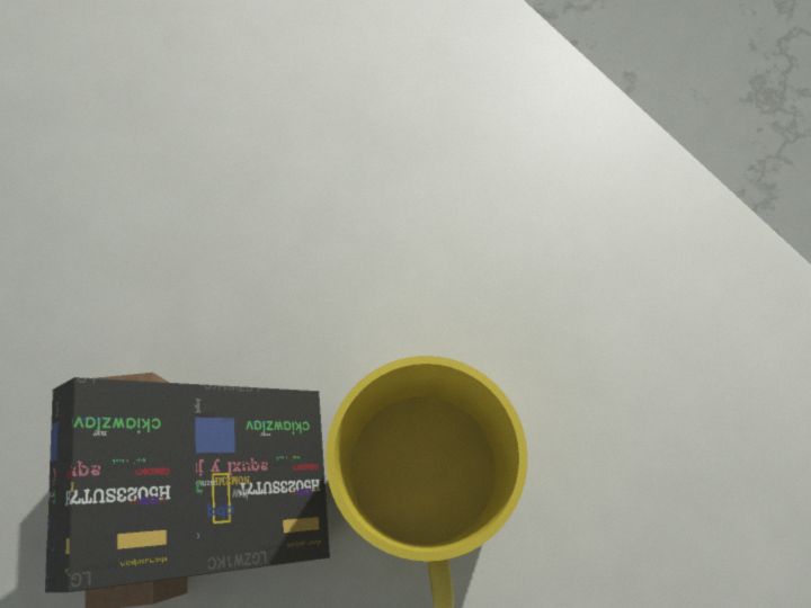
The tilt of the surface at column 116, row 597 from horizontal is 0 deg.
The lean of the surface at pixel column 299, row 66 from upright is 90 deg.
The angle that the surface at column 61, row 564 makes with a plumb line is 43 deg.
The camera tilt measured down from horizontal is 74 deg.
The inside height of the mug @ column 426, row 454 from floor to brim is 9.7 cm.
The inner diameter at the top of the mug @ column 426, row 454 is 8.9 cm.
